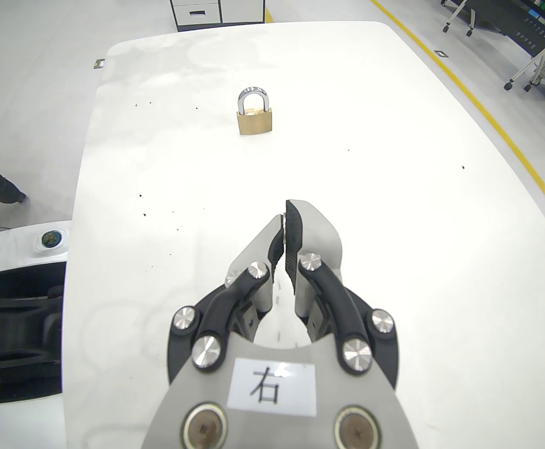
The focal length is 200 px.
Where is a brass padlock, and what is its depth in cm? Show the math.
Position in the image: (252, 120)
Edges: (237, 111), (271, 109)
Span in the image = √((271 − 237)² + (111 − 109)²) = 34 px
Physical span ≈ 4.2 cm
Distance = focal length × physical span ÷ span in the image = 200 × 4.2 ÷ 34 = 24.7 cm
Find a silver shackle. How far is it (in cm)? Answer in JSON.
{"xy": [247, 91], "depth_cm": 23.8}
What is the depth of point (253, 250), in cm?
9.9
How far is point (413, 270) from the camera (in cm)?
20.1
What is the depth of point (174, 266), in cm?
19.9
